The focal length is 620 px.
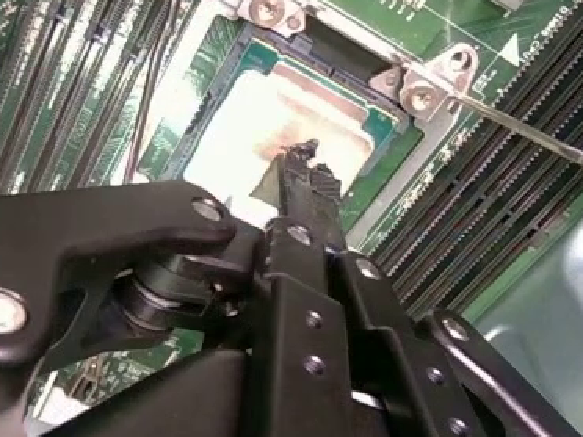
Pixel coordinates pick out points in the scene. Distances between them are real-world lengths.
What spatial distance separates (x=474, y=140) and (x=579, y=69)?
0.031 meters

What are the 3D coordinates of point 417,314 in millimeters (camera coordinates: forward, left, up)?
(208, -41, -32)

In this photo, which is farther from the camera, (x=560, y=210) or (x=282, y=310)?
(x=560, y=210)

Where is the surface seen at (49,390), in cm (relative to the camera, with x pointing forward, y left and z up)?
(22.4, 9.0, -6.4)

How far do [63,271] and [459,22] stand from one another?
12.0 centimetres

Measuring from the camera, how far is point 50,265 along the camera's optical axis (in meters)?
0.080

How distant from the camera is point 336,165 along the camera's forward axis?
171mm

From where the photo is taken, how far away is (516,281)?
0.666 ft

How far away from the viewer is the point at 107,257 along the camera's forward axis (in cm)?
9.3

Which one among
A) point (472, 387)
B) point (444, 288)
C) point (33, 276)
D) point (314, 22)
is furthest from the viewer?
point (444, 288)

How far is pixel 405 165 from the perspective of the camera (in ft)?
0.593

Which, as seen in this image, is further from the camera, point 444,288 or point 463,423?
point 444,288

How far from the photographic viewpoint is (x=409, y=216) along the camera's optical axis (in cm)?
19.0

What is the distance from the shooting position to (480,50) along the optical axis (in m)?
0.164

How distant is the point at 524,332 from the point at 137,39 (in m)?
0.143

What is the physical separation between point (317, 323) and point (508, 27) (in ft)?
0.342

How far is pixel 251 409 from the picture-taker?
7.6 centimetres

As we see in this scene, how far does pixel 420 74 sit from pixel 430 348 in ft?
0.264

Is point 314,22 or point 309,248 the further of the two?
point 314,22

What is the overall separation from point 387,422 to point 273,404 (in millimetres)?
28

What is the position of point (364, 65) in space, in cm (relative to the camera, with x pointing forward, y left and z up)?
(16.5, -1.9, 4.0)

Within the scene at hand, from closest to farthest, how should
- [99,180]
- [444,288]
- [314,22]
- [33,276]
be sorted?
[33,276]
[314,22]
[99,180]
[444,288]

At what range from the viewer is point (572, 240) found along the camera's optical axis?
19.4cm
